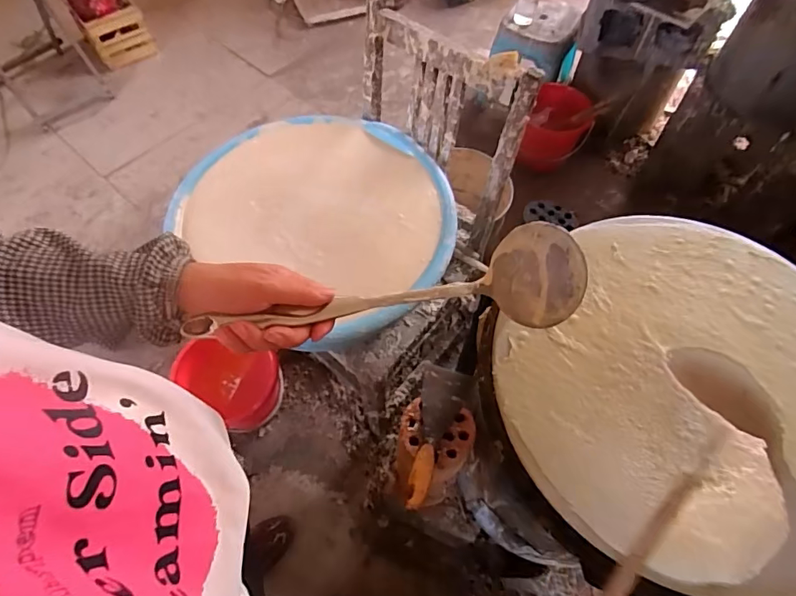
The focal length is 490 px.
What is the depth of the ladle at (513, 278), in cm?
41.6
